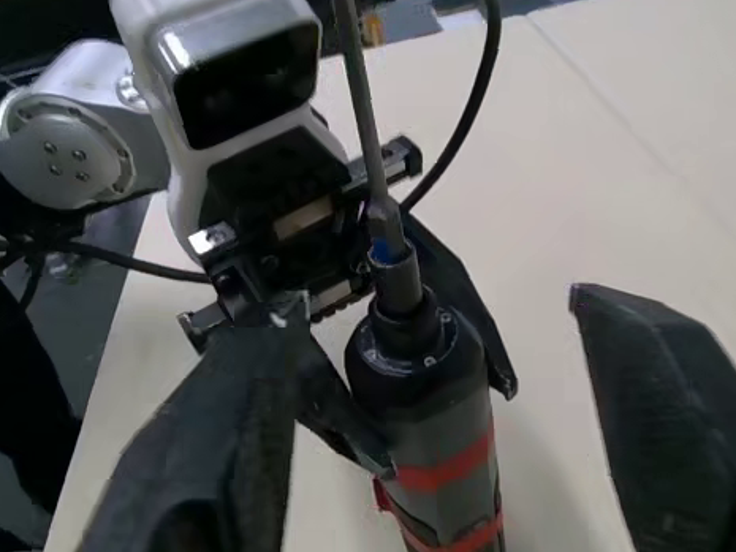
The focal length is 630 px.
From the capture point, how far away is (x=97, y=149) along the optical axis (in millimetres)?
267

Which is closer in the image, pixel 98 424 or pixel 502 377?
pixel 502 377

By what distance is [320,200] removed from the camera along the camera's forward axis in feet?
0.68

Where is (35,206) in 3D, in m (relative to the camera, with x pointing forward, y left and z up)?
(0.300, 0.160, 0.034)

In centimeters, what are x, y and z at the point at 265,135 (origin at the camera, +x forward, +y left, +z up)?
(18.4, 3.0, 4.2)

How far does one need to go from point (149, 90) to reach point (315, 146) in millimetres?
52

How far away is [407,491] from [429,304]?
0.207 ft

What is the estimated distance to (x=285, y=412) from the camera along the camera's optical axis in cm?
8.0

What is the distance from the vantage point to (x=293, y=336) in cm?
8.8

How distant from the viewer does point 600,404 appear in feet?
0.31

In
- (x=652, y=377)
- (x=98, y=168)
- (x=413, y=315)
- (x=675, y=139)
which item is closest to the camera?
(x=652, y=377)

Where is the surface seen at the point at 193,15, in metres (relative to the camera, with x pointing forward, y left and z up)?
(0.152, 0.043, 0.065)

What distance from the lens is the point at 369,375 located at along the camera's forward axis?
6.05 inches

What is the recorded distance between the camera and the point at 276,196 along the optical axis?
20.3 centimetres

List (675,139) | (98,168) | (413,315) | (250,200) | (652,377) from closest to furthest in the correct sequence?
(652,377)
(413,315)
(250,200)
(98,168)
(675,139)

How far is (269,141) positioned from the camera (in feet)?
0.62

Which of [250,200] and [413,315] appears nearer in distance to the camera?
[413,315]

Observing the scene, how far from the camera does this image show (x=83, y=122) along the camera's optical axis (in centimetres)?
25.8

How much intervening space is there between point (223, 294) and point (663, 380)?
153 millimetres

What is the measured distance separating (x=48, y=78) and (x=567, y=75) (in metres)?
0.46

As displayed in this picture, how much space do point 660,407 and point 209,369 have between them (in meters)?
0.05

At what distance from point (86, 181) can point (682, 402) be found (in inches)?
10.72

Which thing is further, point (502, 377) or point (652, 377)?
point (502, 377)
